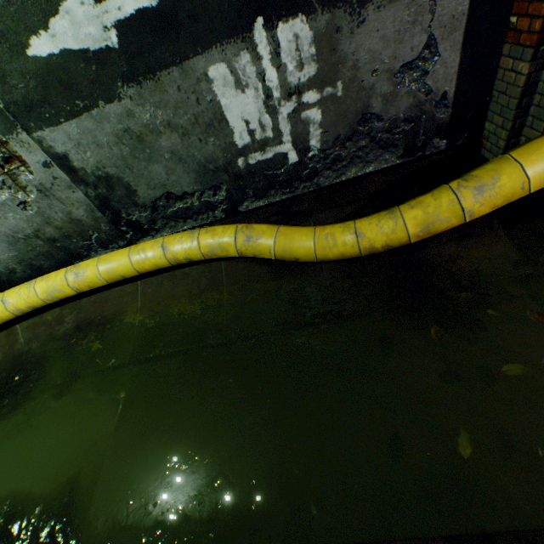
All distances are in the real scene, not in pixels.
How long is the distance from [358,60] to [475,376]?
2.90 meters

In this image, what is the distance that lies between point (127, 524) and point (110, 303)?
2525 millimetres

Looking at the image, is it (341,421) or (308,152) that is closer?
(341,421)

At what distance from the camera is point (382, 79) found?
260 cm

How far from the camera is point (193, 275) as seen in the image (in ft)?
11.9

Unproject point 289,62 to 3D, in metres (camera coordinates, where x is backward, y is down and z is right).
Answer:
(-2.45, -1.89, 0.16)

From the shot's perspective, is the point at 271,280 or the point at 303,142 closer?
the point at 303,142

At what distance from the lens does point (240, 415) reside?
2.55 meters

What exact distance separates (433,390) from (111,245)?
4.11m

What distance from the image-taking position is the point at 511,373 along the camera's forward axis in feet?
6.28

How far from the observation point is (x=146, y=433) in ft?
8.86

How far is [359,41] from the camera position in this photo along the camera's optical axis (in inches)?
93.5

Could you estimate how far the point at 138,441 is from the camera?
2674mm

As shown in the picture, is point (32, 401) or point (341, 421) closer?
point (341, 421)

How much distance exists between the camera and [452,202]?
2.43m

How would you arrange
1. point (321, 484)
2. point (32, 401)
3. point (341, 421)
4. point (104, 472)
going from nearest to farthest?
point (321, 484) < point (341, 421) < point (104, 472) < point (32, 401)

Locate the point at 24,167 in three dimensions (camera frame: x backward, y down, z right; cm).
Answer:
(-295, -114, -268)

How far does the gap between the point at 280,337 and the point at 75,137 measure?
297cm

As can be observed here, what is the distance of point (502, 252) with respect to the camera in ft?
8.80

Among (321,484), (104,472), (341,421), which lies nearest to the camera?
(321,484)

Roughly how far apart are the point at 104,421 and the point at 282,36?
4139 mm

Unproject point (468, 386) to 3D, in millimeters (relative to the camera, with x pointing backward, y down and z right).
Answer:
(-2156, 906, 1560)

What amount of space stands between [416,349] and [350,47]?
276cm
